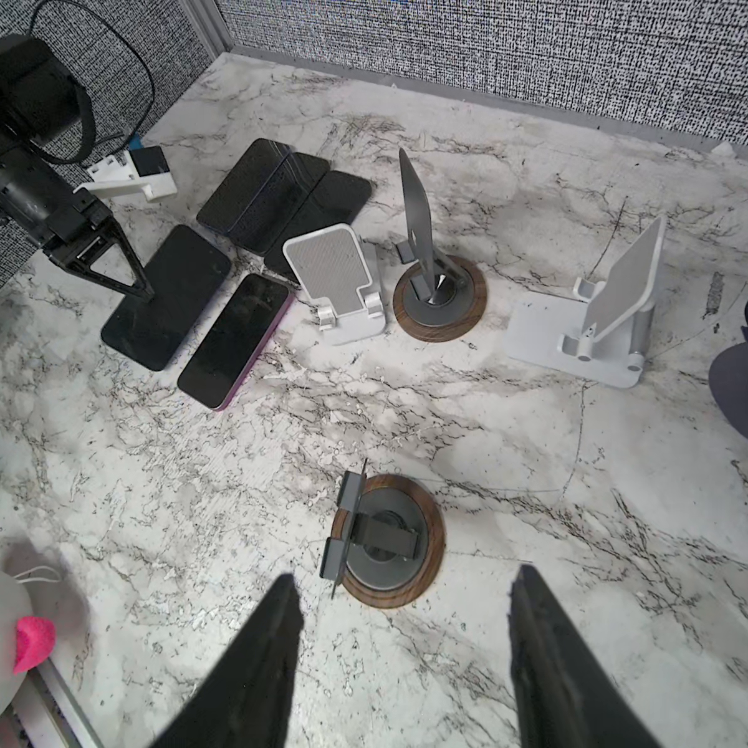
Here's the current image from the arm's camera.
<question>Which object is more distant from the gripper's fingertips, the phone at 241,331 or the wooden disc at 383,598? Return JSON.</question>
<answer>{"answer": "phone"}</answer>
<question>Along the image's horizontal axis, which side of the small white folding stand at 333,263 do the jaws fall on? Return JSON.</question>
<answer>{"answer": "right"}</answer>
<question>Which way, up or down in the image, would the small white folding stand at 333,263 have to slide to end up at the wooden disc? Return JSON.</question>
<answer>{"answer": "down"}</answer>
<question>Is a 0.2 m forward movement of the gripper going to overshoot the small white folding stand at 333,263 with the fingertips? Return JSON.</question>
<answer>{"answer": false}</answer>
